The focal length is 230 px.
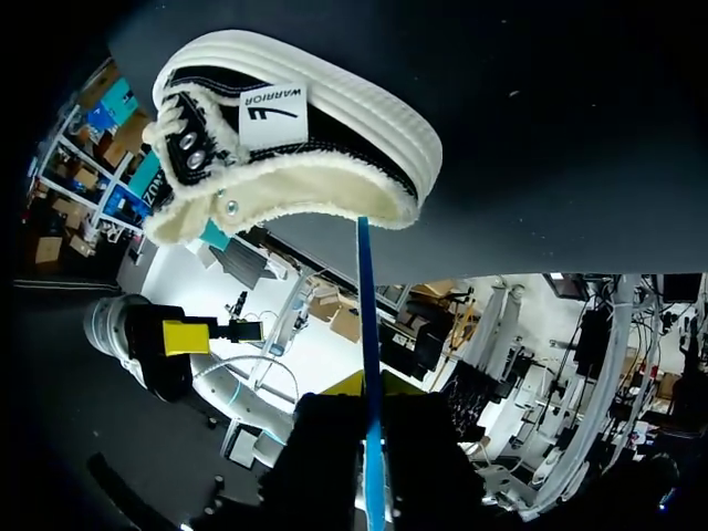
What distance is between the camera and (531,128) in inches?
2.78

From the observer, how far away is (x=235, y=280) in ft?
9.91

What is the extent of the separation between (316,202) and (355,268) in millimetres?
430

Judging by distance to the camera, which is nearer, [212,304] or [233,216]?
[233,216]

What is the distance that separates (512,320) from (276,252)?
1926 mm

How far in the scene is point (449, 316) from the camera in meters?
2.57

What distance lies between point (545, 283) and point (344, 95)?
1.96m

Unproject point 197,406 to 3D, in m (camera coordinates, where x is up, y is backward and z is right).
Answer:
(-1.961, -2.515, -2.706)

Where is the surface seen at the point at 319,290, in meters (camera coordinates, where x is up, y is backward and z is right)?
(-0.061, -1.663, -0.364)

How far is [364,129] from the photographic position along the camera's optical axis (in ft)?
0.32

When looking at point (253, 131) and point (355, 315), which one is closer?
point (253, 131)

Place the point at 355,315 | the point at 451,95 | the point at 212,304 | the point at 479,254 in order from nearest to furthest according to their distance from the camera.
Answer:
the point at 451,95
the point at 479,254
the point at 355,315
the point at 212,304

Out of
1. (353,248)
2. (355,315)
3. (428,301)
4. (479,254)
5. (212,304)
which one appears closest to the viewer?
(479,254)

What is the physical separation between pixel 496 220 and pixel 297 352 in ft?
11.01

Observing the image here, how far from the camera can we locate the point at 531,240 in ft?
0.47

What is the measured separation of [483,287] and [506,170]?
7.691 feet

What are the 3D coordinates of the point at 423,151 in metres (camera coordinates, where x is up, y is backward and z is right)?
(0.070, -0.108, 0.029)

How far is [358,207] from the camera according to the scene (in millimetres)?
153

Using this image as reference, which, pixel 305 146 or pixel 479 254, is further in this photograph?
pixel 479 254

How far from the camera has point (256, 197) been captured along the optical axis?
0.15 metres

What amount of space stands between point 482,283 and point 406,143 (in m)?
2.33

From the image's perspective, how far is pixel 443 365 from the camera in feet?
9.11

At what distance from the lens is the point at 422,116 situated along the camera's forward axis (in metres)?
0.10
